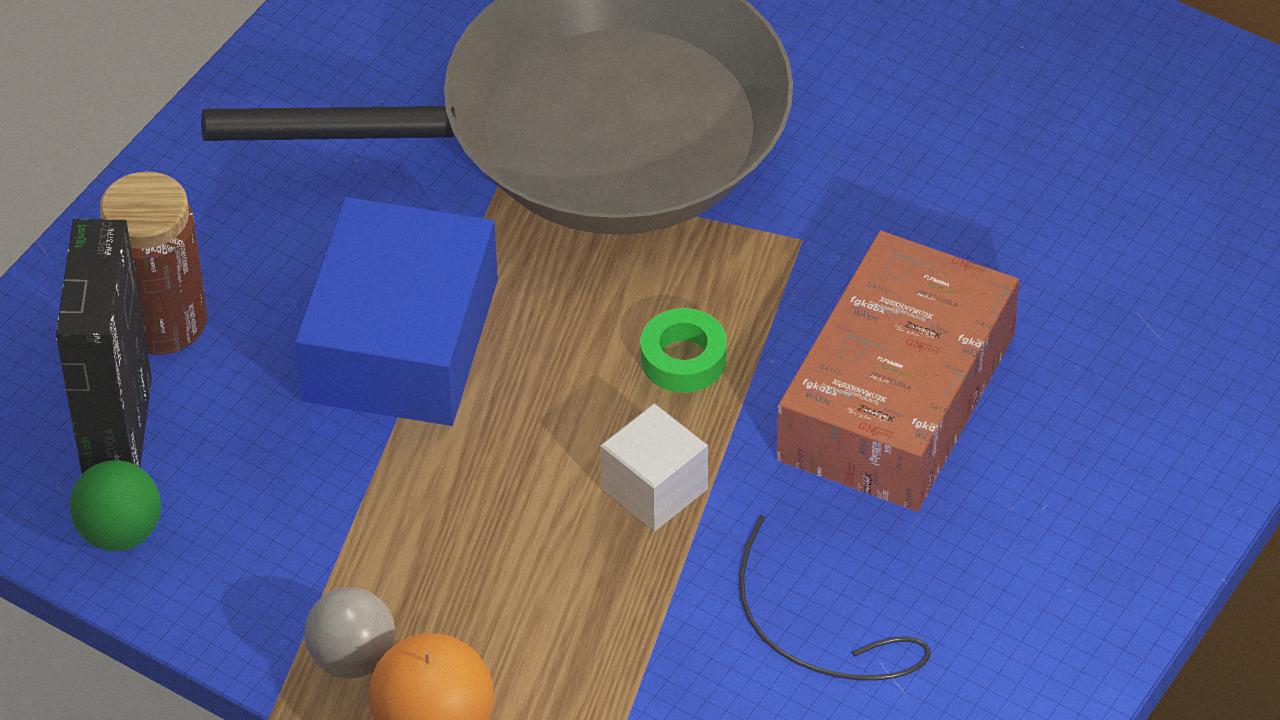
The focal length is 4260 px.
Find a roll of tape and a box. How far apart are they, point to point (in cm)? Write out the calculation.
Roll of tape: at (678, 369), depth ≈ 280.1 cm
Box: at (103, 344), depth ≈ 264.8 cm
Difference in the image plane ≈ 35.9 cm
Depth difference = 280.1 - 264.8 = 15.3 cm
Distance = √(difference in the image plane² + depth difference²) = √(35.9² + 15.3²) = 39.0 cm
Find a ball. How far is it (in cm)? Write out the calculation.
Pixel: (349, 632)
Edges: (321, 668), (375, 596)
Span in the image = √((375 - 321)² + (668 - 596)²) = 90 px
Physical span ≈ 5.6 cm
Distance = focal length × physical span / span in the image = 4260 × 5.6 / 90 = 265.1 cm
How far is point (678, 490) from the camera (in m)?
2.730
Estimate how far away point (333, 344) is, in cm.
276.0
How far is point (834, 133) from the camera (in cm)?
295.7
